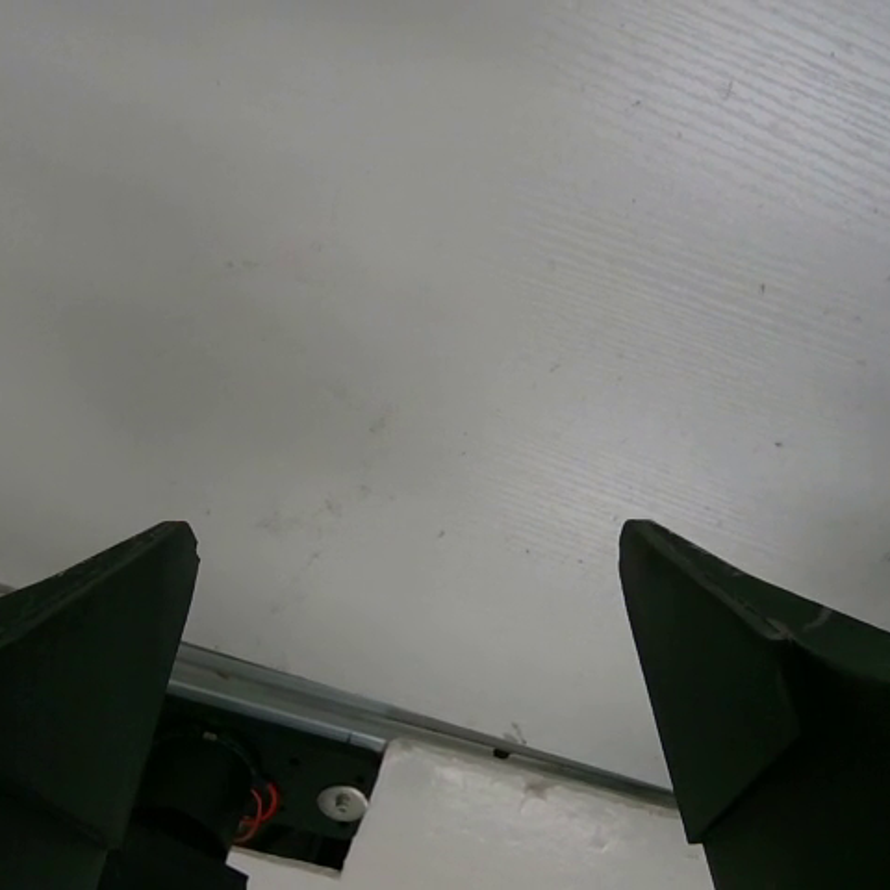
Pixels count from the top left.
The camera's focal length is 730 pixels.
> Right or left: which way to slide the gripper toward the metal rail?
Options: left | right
left
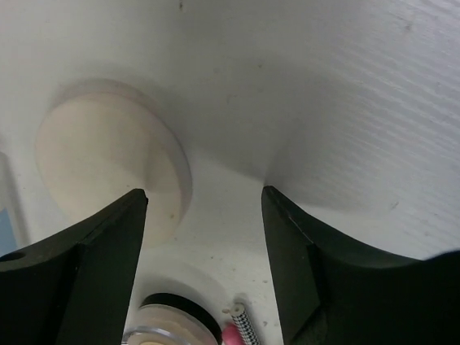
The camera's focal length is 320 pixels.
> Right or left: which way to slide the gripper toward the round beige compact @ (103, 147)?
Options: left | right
left
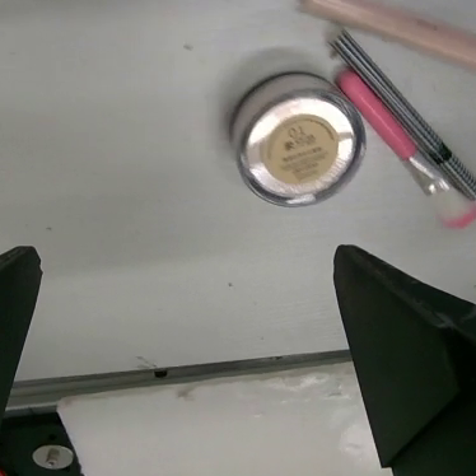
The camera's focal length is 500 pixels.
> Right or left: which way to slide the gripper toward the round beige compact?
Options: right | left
right
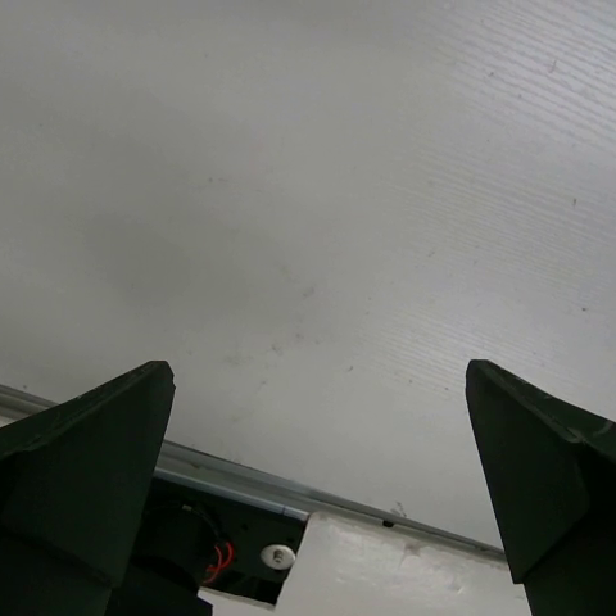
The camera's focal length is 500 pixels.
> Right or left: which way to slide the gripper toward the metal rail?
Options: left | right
left
